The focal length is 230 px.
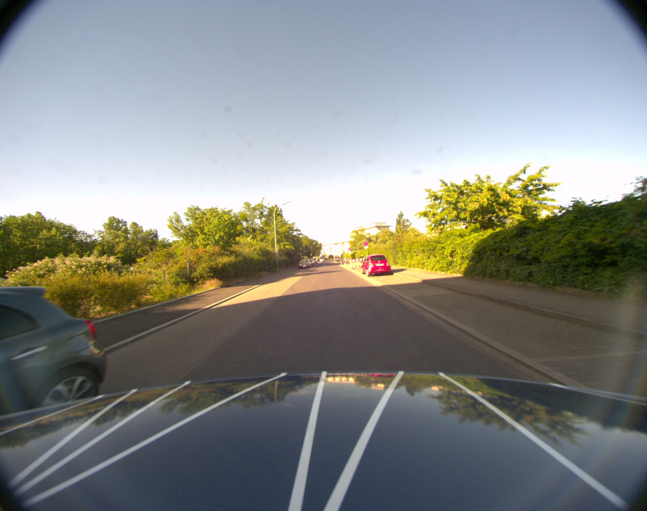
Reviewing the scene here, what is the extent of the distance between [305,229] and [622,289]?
2161 inches

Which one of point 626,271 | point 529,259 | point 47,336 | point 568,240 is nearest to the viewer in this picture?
point 47,336

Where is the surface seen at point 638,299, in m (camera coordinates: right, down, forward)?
(6.54, 0.85, 4.74)

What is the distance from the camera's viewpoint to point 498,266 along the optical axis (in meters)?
8.58

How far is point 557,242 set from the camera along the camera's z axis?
605 centimetres

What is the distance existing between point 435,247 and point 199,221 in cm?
3118

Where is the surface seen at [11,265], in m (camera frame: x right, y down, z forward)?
(-66.77, 1.68, 48.41)

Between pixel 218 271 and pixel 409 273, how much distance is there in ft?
40.3

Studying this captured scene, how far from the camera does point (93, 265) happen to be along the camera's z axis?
1324 cm

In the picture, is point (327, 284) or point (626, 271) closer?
point (626, 271)

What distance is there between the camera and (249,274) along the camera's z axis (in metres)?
18.8

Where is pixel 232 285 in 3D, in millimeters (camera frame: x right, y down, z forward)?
(-6117, 1806, 15001)

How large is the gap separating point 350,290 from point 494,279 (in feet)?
19.1

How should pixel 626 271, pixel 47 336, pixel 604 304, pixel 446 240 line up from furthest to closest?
1. pixel 446 240
2. pixel 604 304
3. pixel 626 271
4. pixel 47 336

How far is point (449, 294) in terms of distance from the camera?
8465 mm

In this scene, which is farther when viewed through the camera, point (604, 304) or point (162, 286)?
point (162, 286)

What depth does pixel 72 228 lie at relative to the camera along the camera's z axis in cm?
7429

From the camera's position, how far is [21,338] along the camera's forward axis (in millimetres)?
2059

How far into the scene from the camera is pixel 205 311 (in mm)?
8232

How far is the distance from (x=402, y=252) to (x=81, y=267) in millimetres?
21104

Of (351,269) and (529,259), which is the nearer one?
(529,259)

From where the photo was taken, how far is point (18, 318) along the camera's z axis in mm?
2129

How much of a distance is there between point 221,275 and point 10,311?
41.2ft
